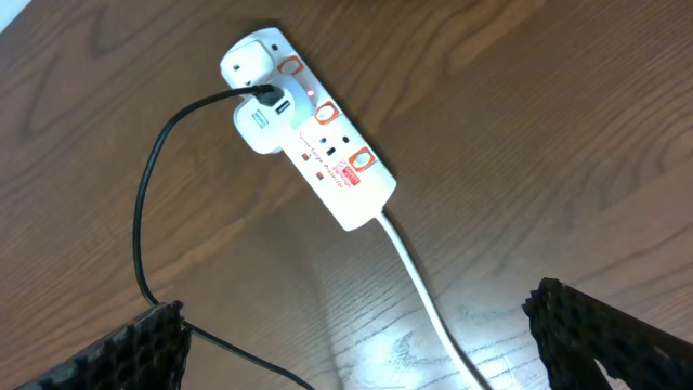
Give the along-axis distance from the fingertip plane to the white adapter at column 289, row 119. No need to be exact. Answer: 22 cm from the fingertips.
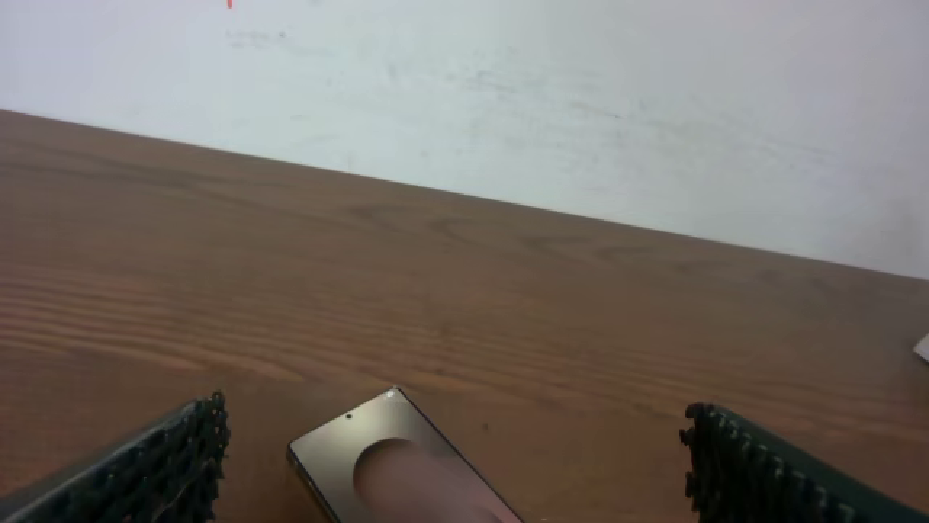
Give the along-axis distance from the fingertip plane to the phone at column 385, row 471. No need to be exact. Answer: 11 cm from the fingertips.
